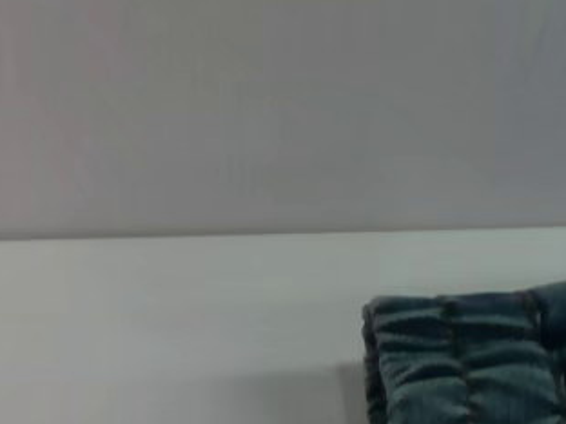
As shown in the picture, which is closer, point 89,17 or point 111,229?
point 89,17

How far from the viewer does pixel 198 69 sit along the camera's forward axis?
31.8 centimetres

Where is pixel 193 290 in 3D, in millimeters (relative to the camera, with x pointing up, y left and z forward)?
(-25, 28, 342)

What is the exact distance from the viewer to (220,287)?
34.4 centimetres

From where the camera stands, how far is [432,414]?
24.8 centimetres

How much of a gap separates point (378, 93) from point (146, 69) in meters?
0.068

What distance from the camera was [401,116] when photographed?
337mm

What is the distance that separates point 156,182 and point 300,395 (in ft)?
0.273

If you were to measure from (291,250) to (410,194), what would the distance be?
0.043 metres

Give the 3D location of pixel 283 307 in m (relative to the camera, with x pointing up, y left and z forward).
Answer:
(-0.029, 0.000, 0.339)

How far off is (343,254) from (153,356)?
0.248ft

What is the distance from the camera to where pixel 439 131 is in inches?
13.47

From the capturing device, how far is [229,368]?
318 mm

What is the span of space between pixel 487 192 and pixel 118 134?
0.395 ft

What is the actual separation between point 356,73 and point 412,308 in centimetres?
8.6

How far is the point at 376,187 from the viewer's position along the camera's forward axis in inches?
14.01

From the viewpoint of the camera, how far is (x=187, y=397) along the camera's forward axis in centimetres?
30.8

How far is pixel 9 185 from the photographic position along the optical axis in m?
0.341

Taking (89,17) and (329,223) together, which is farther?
(329,223)

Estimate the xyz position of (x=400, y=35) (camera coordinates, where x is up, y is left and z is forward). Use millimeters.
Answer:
(50, -33, 316)
